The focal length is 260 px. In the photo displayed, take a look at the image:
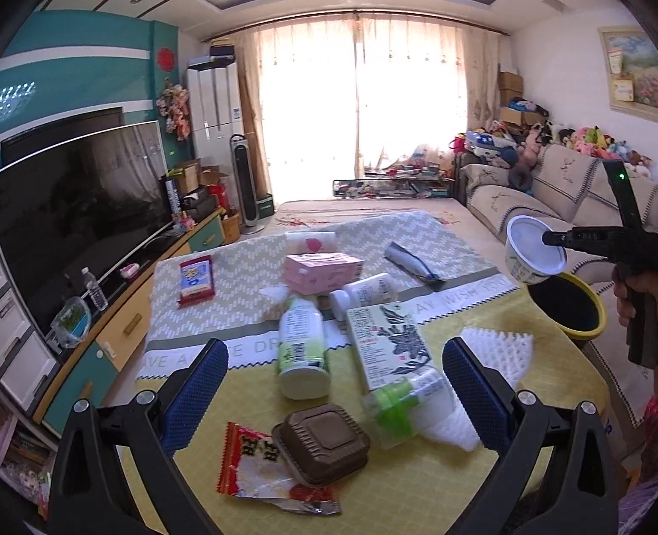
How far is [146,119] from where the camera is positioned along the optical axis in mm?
1600

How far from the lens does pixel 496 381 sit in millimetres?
69

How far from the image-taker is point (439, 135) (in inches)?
98.29

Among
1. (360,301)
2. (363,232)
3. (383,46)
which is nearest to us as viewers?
(360,301)

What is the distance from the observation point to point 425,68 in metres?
2.080

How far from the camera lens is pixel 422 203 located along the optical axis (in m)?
2.299

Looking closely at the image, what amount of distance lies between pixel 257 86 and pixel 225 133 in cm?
70.7

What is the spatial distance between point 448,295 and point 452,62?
3.035 m

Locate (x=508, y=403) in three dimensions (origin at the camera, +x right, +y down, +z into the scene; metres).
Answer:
(0.055, 0.042, 0.059)

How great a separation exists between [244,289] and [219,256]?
126 millimetres

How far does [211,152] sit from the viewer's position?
221.2cm

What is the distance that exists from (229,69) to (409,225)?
255.4cm

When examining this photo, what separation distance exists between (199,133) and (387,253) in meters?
2.458

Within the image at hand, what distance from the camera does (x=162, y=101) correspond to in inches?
64.14

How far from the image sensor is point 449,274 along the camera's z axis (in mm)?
424

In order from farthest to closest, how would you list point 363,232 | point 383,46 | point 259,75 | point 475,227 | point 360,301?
point 259,75
point 383,46
point 475,227
point 363,232
point 360,301

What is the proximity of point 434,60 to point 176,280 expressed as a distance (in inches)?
121.55

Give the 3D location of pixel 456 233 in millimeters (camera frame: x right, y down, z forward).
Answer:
(913, -243, 1725)

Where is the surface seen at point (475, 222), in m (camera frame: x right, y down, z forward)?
(1.192, -0.370, 1.885)

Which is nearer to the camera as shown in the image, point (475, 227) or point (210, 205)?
point (475, 227)

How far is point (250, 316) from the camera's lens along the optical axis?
37.1 centimetres

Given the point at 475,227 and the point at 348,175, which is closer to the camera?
the point at 475,227

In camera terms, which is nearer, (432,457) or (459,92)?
(432,457)
